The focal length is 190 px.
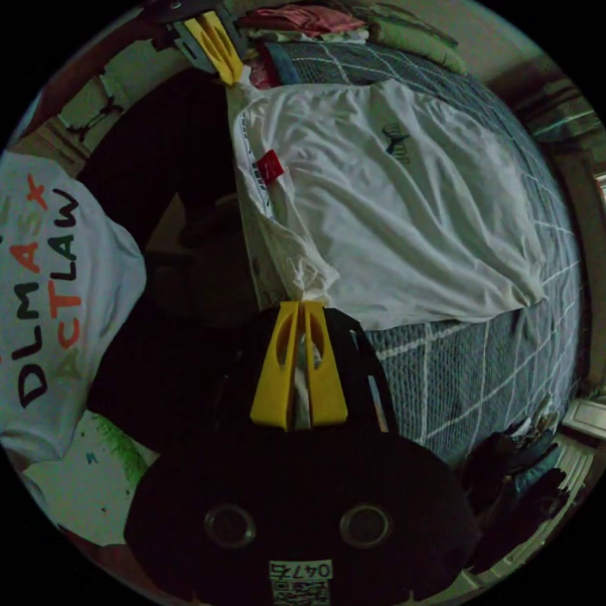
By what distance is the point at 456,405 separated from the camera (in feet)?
0.77

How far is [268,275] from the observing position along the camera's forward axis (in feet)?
0.71

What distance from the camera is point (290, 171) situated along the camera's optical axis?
19.4cm

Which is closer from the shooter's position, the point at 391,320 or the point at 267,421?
the point at 267,421

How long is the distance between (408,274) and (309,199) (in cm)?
14.3

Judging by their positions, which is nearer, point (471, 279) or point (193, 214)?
point (471, 279)

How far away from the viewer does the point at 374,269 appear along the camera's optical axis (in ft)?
0.65

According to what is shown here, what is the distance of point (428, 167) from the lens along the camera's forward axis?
20.4cm

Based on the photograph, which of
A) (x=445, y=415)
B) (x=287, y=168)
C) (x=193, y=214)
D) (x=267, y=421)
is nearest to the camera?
(x=267, y=421)

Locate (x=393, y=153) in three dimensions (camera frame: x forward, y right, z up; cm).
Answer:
(20.1, 12.4, 20.9)

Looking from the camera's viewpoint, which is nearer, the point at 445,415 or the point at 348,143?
the point at 348,143

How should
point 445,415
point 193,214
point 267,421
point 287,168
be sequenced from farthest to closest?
point 193,214, point 445,415, point 287,168, point 267,421

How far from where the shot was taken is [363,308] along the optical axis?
0.655ft

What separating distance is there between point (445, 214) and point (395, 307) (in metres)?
0.17

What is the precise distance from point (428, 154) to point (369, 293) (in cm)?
24.7

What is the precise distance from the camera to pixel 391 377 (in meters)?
0.22

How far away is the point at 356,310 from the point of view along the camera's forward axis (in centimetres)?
19.9

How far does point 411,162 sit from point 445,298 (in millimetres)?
198

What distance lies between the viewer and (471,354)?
234mm

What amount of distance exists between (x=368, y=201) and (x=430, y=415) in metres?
0.32

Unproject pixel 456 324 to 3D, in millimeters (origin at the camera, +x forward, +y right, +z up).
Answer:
(226, 225, -30)

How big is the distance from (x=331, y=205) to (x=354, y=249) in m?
0.06

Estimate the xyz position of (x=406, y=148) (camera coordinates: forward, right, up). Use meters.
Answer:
(0.202, 0.148, 0.226)
